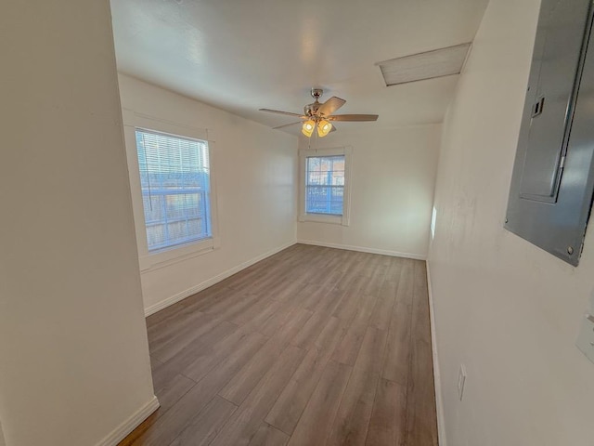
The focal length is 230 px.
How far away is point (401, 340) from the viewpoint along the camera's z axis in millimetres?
2111

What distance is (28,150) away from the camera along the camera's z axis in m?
0.89

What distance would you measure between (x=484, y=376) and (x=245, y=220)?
3.38 m

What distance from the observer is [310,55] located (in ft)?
5.81

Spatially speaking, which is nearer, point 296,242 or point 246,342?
point 246,342

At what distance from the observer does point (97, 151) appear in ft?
3.57

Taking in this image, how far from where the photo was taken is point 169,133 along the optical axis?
2.51 m

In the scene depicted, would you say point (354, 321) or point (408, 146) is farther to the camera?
point (408, 146)

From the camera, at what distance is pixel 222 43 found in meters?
1.63

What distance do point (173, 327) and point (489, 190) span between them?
267 centimetres

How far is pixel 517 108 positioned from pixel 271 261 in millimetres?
3796

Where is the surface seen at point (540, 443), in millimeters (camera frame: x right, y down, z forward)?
(484, 438, 458)

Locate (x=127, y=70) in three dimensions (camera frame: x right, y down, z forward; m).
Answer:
(-1.50, -1.35, 2.04)

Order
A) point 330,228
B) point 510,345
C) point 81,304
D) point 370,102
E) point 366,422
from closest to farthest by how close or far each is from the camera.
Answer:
point 510,345
point 81,304
point 366,422
point 370,102
point 330,228

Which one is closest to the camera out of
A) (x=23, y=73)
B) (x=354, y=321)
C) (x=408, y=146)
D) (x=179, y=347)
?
(x=23, y=73)

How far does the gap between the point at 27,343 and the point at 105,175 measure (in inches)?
29.8

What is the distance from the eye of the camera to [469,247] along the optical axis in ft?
3.82

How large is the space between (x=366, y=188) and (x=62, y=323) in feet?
14.5

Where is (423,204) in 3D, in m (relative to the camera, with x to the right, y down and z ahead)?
(2.26, -0.32, 4.12)

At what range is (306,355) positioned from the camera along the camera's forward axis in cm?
191

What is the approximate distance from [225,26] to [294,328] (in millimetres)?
2452

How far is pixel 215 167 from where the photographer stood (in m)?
3.12

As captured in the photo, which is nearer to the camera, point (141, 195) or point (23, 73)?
point (23, 73)
